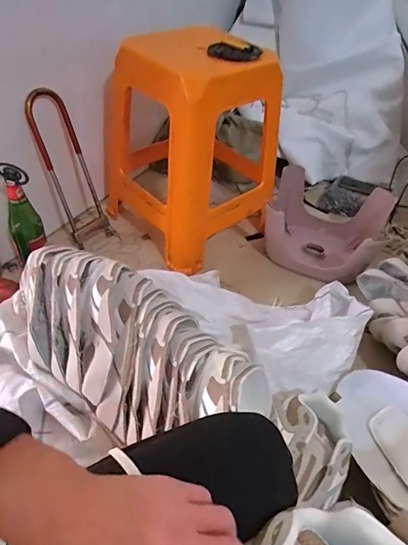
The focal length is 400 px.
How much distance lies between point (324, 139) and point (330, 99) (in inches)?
5.12

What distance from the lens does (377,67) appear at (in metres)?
1.27

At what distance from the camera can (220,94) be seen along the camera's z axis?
813mm

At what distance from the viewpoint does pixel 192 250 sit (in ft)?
3.37

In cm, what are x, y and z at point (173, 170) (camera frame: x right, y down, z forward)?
(-7.0, -23.2, 91.4)

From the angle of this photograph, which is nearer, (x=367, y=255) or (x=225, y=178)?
(x=367, y=255)

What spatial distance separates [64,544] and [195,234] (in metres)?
0.84

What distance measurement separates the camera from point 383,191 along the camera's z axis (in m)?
1.03

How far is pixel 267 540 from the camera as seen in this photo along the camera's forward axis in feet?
0.92

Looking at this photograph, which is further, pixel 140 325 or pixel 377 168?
pixel 377 168

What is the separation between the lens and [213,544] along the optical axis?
0.23m

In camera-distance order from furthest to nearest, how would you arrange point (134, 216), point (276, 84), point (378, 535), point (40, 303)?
point (134, 216) > point (276, 84) > point (40, 303) > point (378, 535)

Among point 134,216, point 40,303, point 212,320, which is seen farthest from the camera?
point 134,216

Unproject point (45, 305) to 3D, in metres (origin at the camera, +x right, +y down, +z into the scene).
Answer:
(-0.267, 0.056, 0.677)

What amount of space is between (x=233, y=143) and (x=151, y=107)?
27.5cm

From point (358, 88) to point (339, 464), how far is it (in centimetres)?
116.8

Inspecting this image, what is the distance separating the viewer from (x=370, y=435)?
0.70m

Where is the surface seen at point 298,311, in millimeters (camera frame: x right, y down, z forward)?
(208, 86, 886)

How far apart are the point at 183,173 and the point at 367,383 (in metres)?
0.58

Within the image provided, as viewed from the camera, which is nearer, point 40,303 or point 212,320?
point 40,303

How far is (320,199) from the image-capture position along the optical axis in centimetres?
128.6

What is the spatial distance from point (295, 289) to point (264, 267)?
0.325ft

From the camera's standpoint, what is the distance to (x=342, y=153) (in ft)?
4.38
